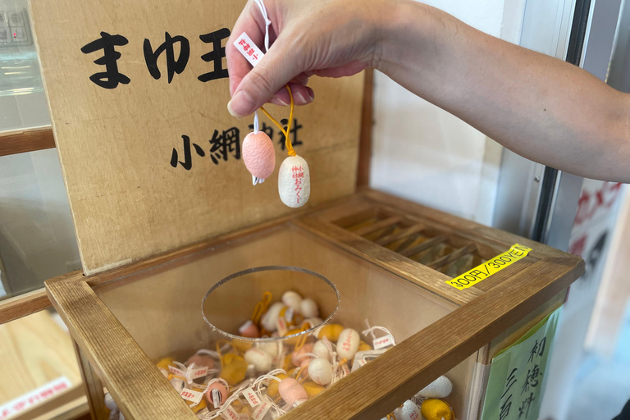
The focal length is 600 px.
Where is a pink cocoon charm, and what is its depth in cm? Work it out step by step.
Location: (258, 155)
Opposite edges: (254, 133), (263, 180)
Apparent span = √((263 - 254)² + (180 - 133)²) = 48 px
Actual span ≈ 2.9 cm
Depth = focal length · actual span / apparent span = 600 · 2.9 / 48 = 36.2 cm
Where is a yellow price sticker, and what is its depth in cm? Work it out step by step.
Location: (490, 267)
Opposite edges: (453, 286), (530, 248)
Apparent span = √((530 - 453)² + (286 - 248)²) = 86 px
Actual span ≈ 6.3 cm
Depth = focal length · actual span / apparent span = 600 · 6.3 / 86 = 44.0 cm
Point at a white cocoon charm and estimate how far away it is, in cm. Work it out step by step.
Location: (294, 181)
Opposite edges: (294, 156), (294, 207)
Apparent span = 207 - 156 = 51 px
Actual span ≈ 3.2 cm
Depth = focal length · actual span / apparent span = 600 · 3.2 / 51 = 37.6 cm
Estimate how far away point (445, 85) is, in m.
0.389
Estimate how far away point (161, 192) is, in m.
0.449
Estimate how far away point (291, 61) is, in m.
0.345
